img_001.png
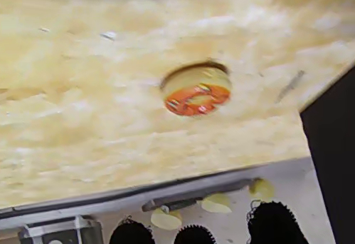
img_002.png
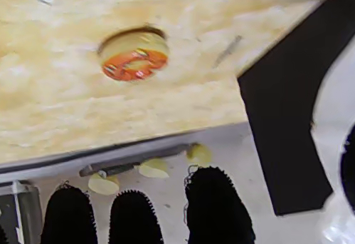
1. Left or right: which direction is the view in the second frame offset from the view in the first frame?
right
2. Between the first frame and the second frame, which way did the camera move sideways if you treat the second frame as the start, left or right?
left
